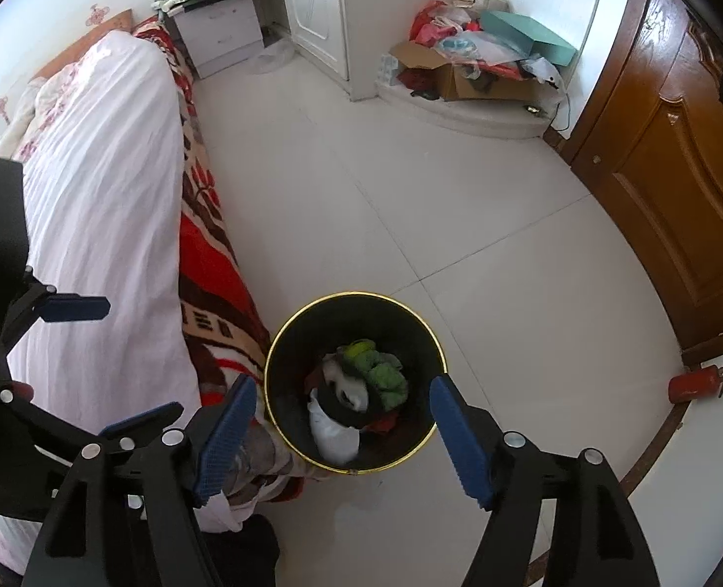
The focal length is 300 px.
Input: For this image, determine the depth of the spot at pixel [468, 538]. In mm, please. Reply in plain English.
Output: Around 471 mm.
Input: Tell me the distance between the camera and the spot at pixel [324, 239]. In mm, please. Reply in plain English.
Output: Somewhere near 747 mm.
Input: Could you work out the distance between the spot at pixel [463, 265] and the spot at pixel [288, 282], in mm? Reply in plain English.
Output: Estimated: 424 mm.
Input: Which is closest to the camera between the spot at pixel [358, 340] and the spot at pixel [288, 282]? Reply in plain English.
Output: The spot at pixel [358, 340] is the nearer one.
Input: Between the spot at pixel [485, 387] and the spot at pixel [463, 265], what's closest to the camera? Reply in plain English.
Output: The spot at pixel [485, 387] sits closer.
